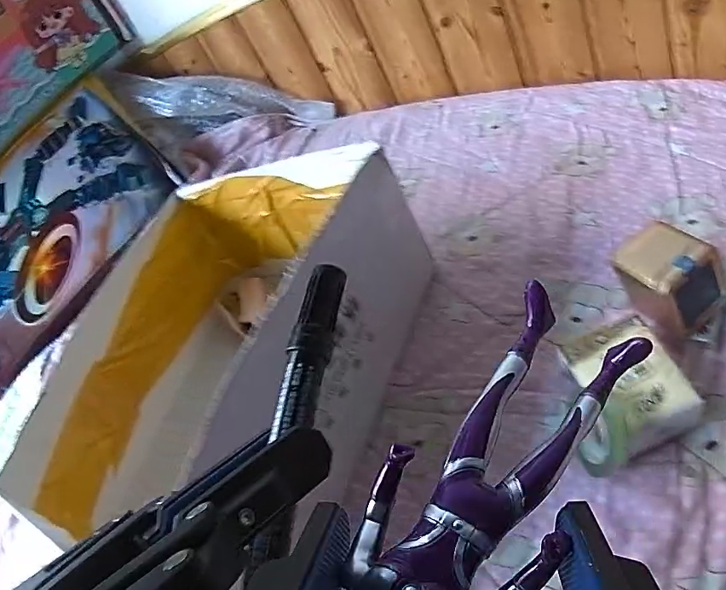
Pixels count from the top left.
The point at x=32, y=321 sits 66 centimeters from the camera.
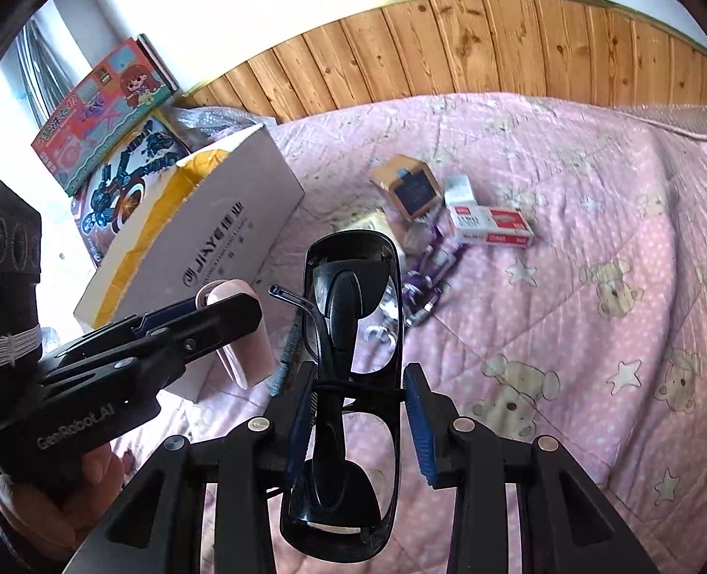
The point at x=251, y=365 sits 14 centimeters from the camera.
